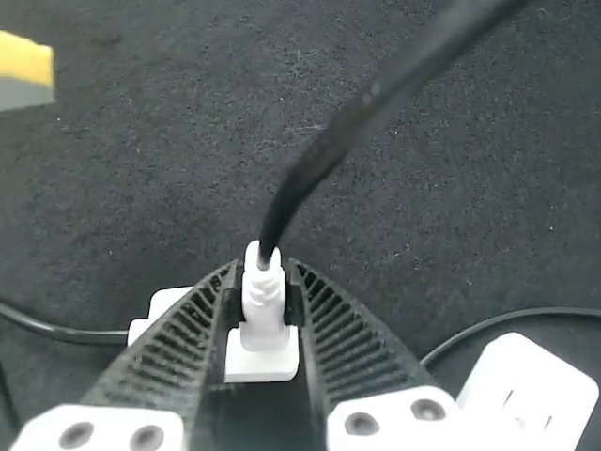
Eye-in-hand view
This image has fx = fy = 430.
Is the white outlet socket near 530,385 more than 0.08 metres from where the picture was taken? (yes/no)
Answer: Yes.
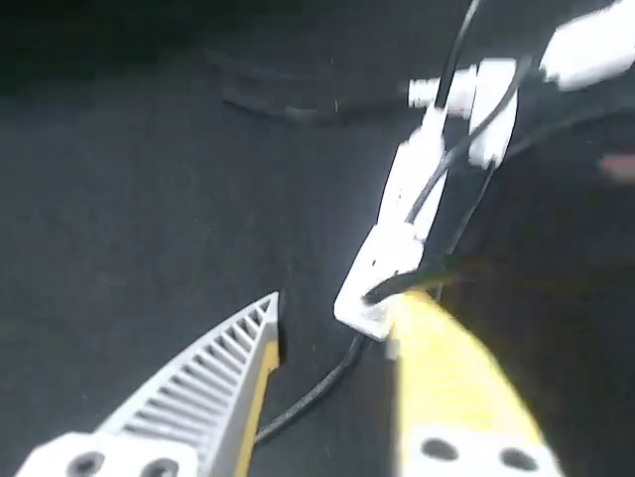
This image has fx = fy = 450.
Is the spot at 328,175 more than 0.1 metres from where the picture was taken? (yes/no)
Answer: Yes.
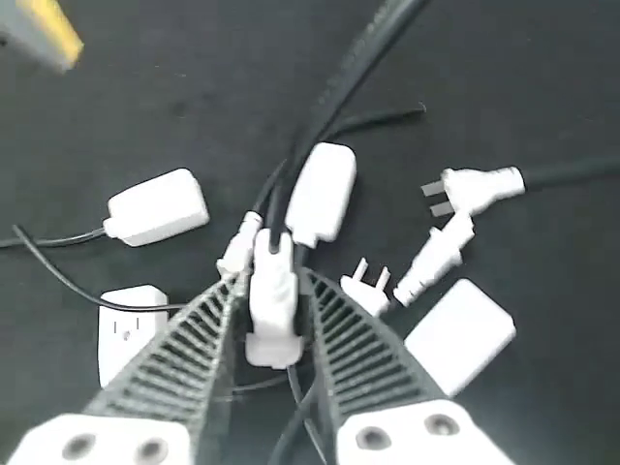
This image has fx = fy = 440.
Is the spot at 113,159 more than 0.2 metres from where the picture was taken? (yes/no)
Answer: Yes.
